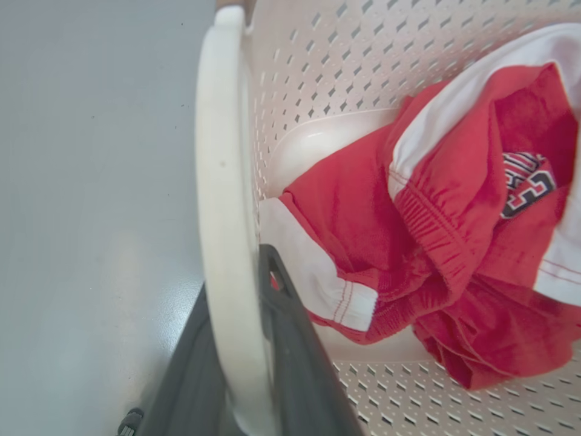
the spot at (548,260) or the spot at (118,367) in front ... spot at (548,260)
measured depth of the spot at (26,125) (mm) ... 334
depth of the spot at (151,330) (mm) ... 398
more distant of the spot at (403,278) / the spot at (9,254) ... spot at (9,254)
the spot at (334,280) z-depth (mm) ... 154
